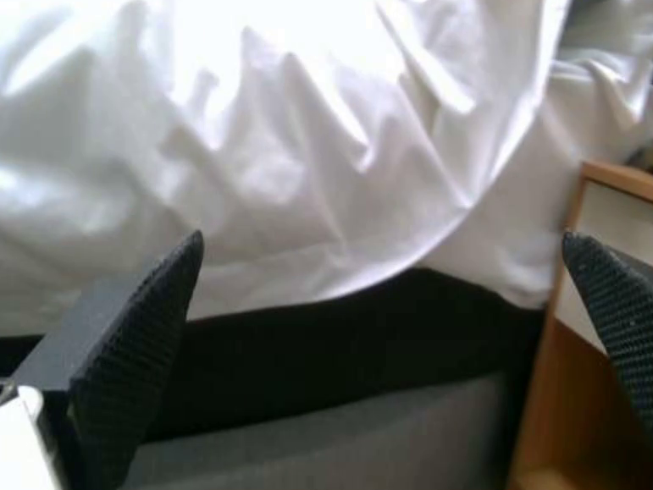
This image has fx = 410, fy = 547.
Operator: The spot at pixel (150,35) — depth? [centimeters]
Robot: Roughly 29.8cm.
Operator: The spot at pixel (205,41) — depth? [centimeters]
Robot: Roughly 31.4cm.
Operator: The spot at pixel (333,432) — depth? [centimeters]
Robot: Roughly 48.8cm.
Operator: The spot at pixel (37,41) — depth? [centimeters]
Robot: Roughly 27.4cm.
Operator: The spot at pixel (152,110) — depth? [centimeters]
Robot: Roughly 30.0cm.
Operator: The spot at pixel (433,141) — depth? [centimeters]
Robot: Roughly 36.4cm.
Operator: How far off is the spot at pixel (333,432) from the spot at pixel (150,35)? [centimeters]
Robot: I get 36.2cm.
